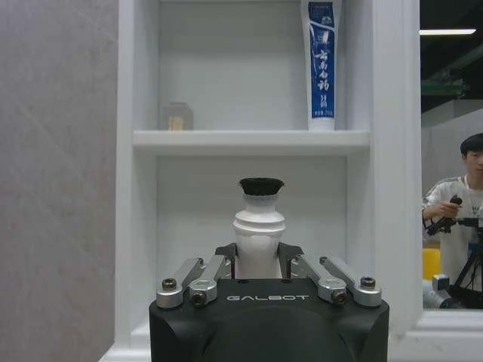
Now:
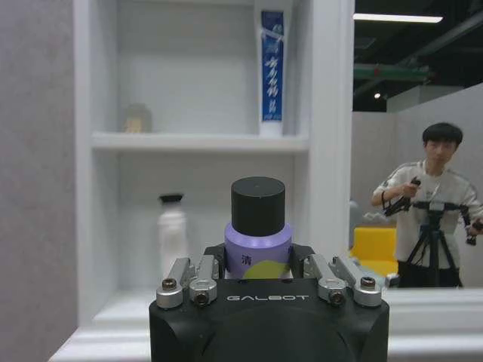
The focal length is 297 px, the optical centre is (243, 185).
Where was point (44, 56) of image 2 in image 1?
[87, 61]
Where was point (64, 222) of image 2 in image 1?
[100, 229]
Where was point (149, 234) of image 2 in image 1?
[188, 242]
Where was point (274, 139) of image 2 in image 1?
[327, 133]
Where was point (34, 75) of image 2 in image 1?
[76, 79]
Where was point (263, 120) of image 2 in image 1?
[313, 116]
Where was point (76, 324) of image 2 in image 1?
[113, 338]
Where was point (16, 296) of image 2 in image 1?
[50, 307]
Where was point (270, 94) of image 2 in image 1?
[321, 88]
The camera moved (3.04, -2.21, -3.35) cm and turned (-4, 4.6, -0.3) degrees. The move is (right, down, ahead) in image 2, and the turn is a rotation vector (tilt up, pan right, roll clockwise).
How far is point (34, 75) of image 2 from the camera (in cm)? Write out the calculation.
Match in image 1: (76, 79)
Lens distortion: small
Corrected for the turn = (76, 79) rotated by (4, -4.6, 0.3) degrees = (38, 48)
Disparity in y = 48 - 75 = -27 px
Pixels from centre = 48 - 185 = -137 px
Depth = (focal length * move down - pixels from centre * move ahead) / disparity = (297 * (-2.21) - (-137) * (-3.35)) / (-27) = (-656.37 - 458.95) / (-27) = -1115.32 / (-27) = 41.3 cm
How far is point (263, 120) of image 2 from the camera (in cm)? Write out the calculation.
Match in image 1: (313, 116)
Lens distortion: small
Corrected for the turn = (313, 116) rotated by (4, -4.6, 0.3) degrees = (290, 95)
Disparity in x = 290 - 263 = 27 px
Pixels from centre = 290 - 243 = 47 px
Depth = (focal length * move right - pixels from centre * move ahead) / disparity = (297 * 3.04 - 47 * (-3.35)) / 27 = (902.88 - (-157.45)) / 27 = 1060.33 / 27 = 39.3 cm
